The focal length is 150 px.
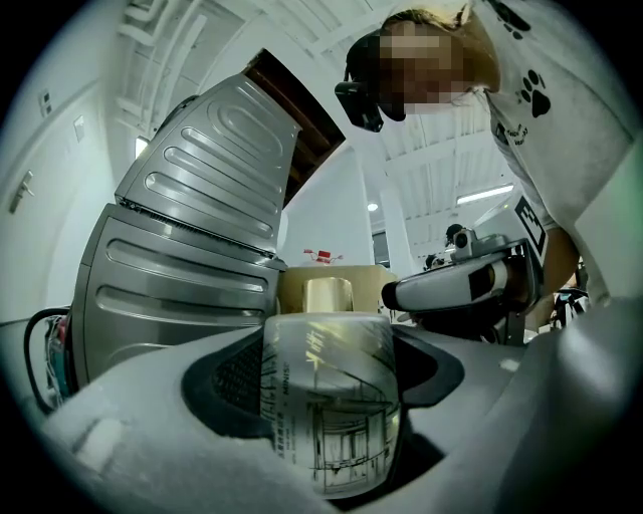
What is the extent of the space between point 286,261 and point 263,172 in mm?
1289

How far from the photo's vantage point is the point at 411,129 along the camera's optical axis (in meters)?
1.353

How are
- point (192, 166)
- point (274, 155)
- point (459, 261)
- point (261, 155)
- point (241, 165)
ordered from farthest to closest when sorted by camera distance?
point (274, 155) > point (261, 155) > point (241, 165) > point (192, 166) > point (459, 261)

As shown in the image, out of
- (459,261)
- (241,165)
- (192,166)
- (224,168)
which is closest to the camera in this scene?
(459,261)

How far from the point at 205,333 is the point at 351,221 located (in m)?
1.269

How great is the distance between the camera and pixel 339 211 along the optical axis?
4.735 feet

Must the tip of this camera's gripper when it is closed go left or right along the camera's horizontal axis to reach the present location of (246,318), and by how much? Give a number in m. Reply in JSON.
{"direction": "left", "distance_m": 0.214}

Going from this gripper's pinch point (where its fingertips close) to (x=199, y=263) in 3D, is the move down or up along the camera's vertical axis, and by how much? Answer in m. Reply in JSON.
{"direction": "up", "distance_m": 0.032}

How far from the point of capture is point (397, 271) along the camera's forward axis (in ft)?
5.726

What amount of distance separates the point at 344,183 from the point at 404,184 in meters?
1.432

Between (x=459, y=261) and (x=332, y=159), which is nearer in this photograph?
(x=459, y=261)

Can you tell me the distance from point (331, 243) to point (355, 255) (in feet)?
0.930

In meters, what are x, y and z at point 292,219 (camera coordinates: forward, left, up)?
(1.864, 0.381, 0.444)

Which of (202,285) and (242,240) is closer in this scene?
(202,285)

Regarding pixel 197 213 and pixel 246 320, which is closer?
pixel 197 213

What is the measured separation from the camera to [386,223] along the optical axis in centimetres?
199.5

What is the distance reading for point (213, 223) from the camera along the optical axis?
1.103 feet

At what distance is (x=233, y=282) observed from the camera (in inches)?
14.16

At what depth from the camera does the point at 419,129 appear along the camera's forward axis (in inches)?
52.17

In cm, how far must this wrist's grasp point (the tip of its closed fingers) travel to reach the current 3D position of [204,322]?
34.3

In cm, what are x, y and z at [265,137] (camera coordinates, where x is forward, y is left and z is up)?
(51.2, 23.6, 48.6)

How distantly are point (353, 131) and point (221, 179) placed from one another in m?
1.523

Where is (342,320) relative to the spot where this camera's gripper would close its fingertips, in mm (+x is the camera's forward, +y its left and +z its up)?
(-46, 0, 24)

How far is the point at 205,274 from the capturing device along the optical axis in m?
0.305

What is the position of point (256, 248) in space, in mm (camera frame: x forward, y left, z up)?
(435, 200, 18)

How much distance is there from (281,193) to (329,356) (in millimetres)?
594

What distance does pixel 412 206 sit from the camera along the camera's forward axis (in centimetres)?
279.1
